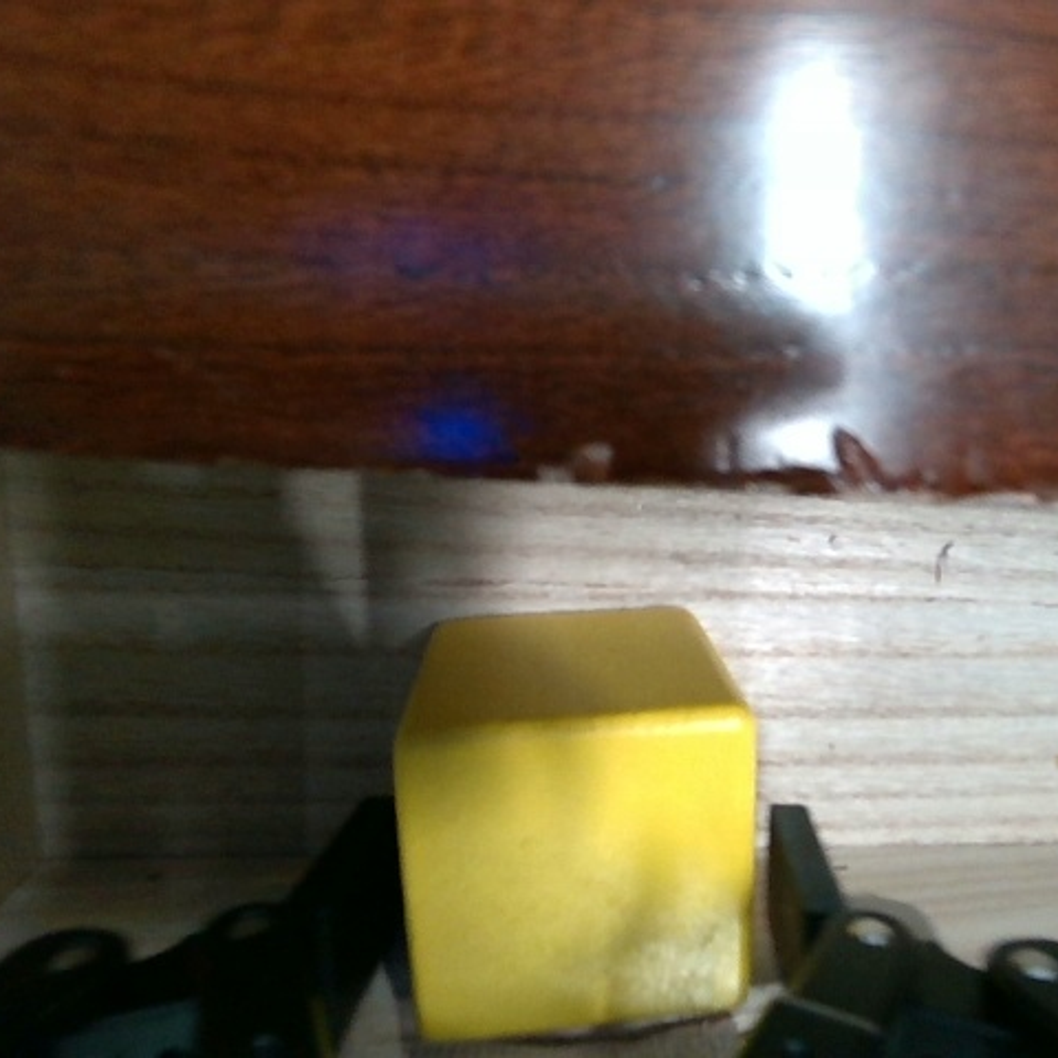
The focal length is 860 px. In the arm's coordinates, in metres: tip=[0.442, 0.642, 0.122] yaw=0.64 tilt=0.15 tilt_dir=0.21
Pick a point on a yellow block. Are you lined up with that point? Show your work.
Yellow block: pixel (574, 816)
Spot straight below the gripper: (590, 842)
Gap right in the image: about -0.005 m
Gap up in the image: about 0.029 m
Image right, in the arm's axes = (cos(yaw), sin(yaw)) = (cos(0.64), sin(0.64)) = (0.802, 0.597)
Image up, in the arm's axes = (-sin(yaw), cos(yaw)) = (-0.597, 0.802)
Move = gap right * image right + gap up * image up = -0.005 * (0.802, 0.597) + 0.029 * (-0.597, 0.802) = (-0.021, 0.020) m
New position = tip + move = (0.442, 0.642) + (-0.021, 0.020) = (0.421, 0.662) m
Length of the move = sqrt((-0.021)^2 + 0.020^2) = 0.029 m
Lined up (within 0.02 m)? 0.029 >= 0.02, so no
